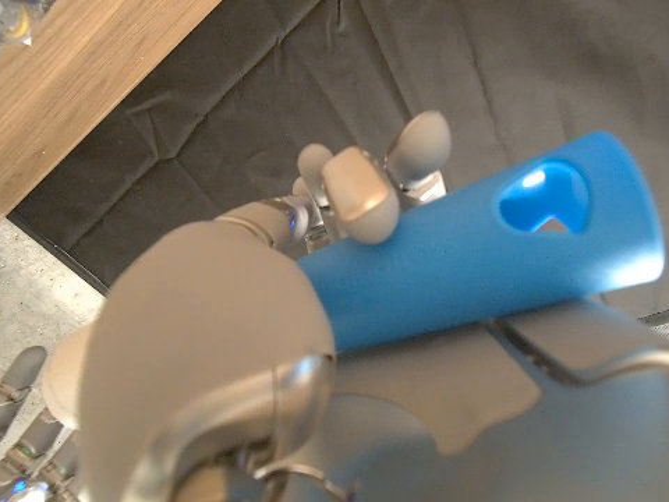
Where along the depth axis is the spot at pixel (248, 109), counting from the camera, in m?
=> approx. 0.50 metres
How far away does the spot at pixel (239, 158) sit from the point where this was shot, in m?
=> approx. 0.54 metres
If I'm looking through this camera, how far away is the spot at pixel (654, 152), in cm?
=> approx. 46 centimetres
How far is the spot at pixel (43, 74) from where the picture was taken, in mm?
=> approx. 321 millimetres
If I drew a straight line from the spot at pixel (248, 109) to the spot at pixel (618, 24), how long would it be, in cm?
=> approx. 51 centimetres
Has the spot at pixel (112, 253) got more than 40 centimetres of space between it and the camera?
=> yes
